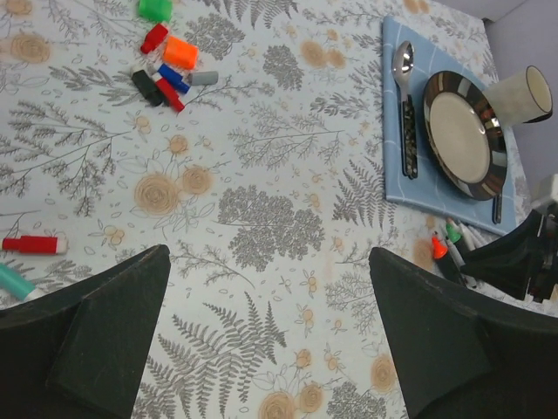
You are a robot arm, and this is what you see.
As seen in the photo, which lies farther from the camera: the spot at column 431, row 154 or the spot at column 507, row 64?
A. the spot at column 431, row 154
B. the spot at column 507, row 64
Answer:
B.
Measure how far the spot at column 459, row 230 and the spot at column 507, row 64 are from each other.
A. 48.6 cm
B. 99.7 cm
Answer:
A.
Looking from the camera, how much further away is the spot at column 459, row 230 than the spot at column 91, row 27?
A. 11.2 cm
B. 19.3 cm
Answer:
B.
Depth estimate for the spot at column 302, row 176, please.
A. 64.5 cm
B. 15.5 cm
C. 40.1 cm
D. 24.9 cm
Answer:
C.
Give the 3D distance separating the spot at column 91, row 27 and the spot at column 431, row 154.
A. 28.9 cm
B. 47.0 cm
Answer:
B.
In terms of distance to the camera, which is greater: the spot at column 241, row 388 or the spot at column 534, row 236?
A. the spot at column 534, row 236
B. the spot at column 241, row 388
Answer:
A.
